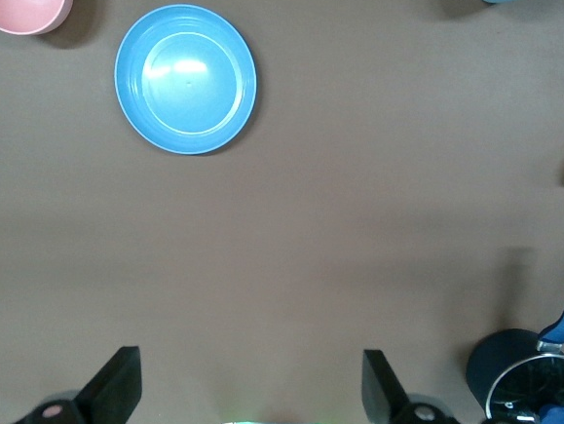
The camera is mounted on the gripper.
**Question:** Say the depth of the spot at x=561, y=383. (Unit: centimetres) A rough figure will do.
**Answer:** 58 centimetres

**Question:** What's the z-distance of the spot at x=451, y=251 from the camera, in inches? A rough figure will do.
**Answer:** 24 inches

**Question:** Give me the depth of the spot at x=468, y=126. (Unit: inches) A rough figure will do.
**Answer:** 22 inches

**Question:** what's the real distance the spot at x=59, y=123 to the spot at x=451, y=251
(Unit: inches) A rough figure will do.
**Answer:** 25 inches

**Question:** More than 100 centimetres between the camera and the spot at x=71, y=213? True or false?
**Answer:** false

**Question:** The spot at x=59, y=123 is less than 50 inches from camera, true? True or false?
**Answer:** true

